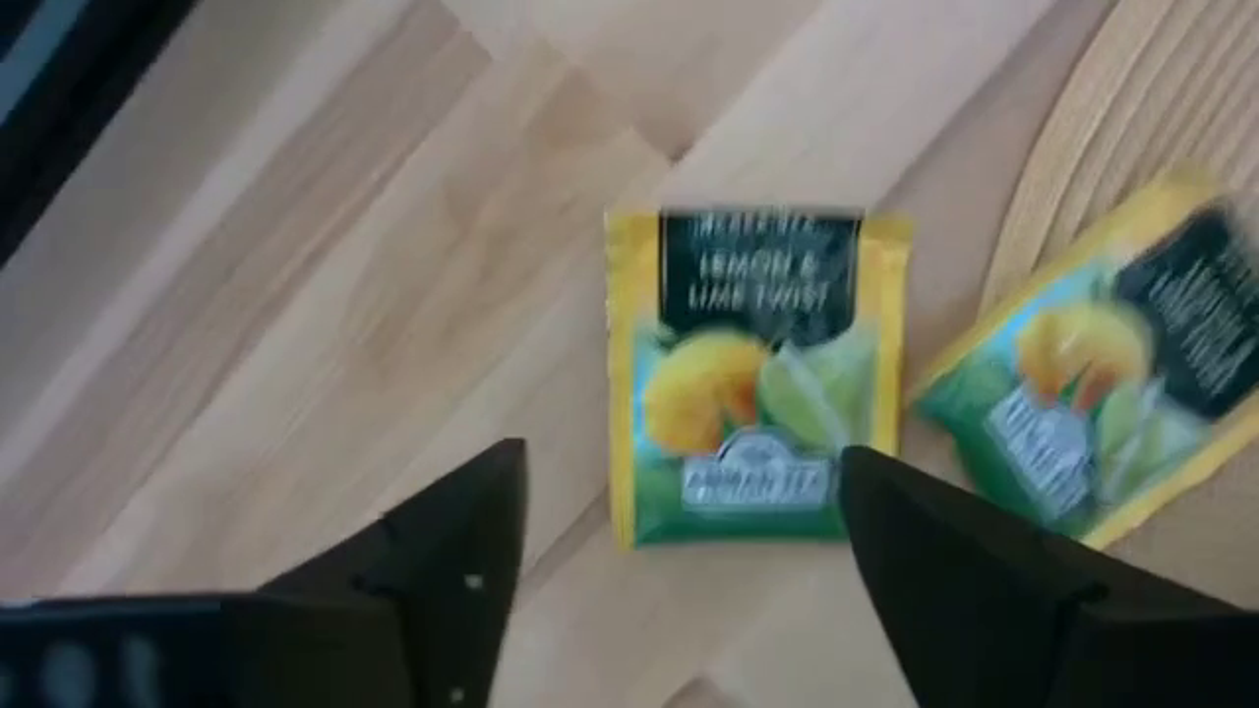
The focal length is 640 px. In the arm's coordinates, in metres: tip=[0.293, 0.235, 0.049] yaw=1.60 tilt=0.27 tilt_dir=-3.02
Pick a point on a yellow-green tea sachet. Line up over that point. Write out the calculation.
Yellow-green tea sachet: pixel (754, 292)
Where the gripper would land: (684, 432)
Offset right in the picture ≈ 0.015 m
Offset up in the picture ≈ 0.032 m
Picture right, in the arm's axes = (cos(yaw), sin(yaw)) = (cos(1.60), sin(1.60)) = (-0.029, 1.000)
Picture up, in the arm's axes = (-sin(yaw), cos(yaw)) = (-1.000, -0.029)
Move = offset right · picture right + offset up · picture up = 0.015 · (-0.029, 1.000) + 0.032 · (-1.000, -0.029) = (-0.032, 0.014) m
Goal = tip + move = (0.293, 0.235) + (-0.032, 0.014) = (0.261, 0.249) m
Distance to move = √((-0.032)² + 0.014²) = 0.035 m
Lined up already (within 0.02 m)? 0.035 ≥ 0.02, so no
